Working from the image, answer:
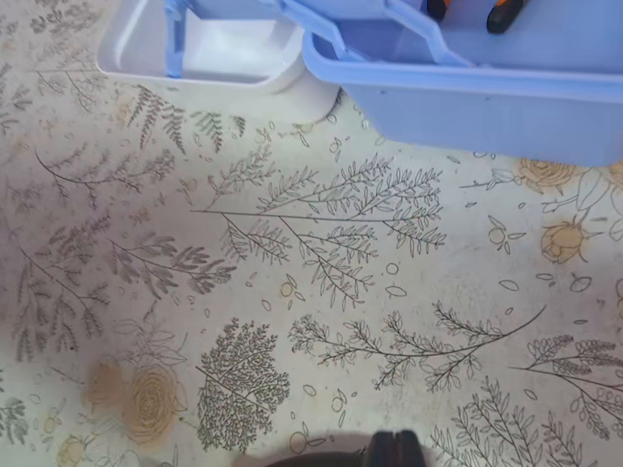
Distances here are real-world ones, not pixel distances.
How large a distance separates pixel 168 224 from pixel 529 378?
23.7 centimetres

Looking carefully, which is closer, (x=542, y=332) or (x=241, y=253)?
(x=542, y=332)

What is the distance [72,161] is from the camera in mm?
377

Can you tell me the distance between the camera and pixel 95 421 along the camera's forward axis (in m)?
0.28

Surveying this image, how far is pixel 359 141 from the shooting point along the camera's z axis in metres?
0.25

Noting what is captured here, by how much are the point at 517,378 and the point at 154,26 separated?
297mm

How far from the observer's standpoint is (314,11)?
0.574 ft

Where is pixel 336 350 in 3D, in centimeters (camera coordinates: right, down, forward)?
(1.5, 5.5, 22.0)

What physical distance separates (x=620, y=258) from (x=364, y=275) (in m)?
0.12

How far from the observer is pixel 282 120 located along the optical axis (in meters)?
0.27

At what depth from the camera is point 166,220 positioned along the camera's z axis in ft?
1.00

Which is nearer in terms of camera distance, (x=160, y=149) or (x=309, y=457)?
(x=309, y=457)

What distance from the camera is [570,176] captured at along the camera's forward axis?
18.4 centimetres

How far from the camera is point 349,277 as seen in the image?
22.8 centimetres

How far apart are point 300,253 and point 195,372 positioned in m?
0.09

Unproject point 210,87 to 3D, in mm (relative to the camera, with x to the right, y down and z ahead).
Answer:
(-53, -77, 249)

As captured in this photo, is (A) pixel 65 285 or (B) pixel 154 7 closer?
(B) pixel 154 7

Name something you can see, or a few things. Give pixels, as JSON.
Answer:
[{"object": "white lid", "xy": [203, 52]}]
